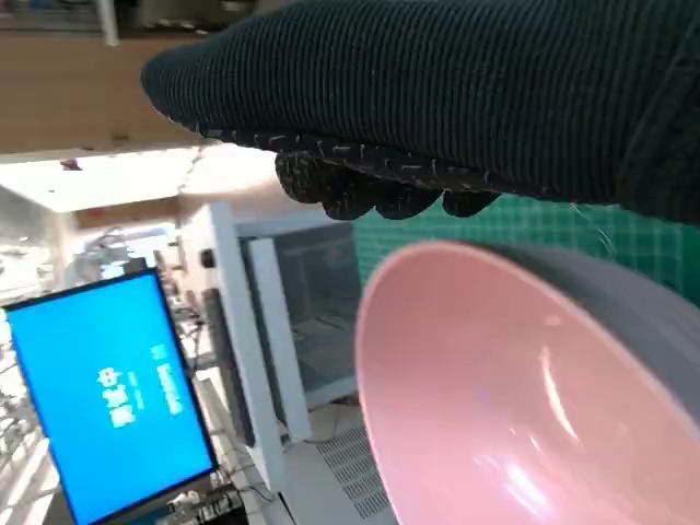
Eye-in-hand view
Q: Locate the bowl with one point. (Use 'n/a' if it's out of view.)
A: (x=514, y=406)
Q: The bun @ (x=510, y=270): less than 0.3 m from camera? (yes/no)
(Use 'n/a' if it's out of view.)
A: n/a
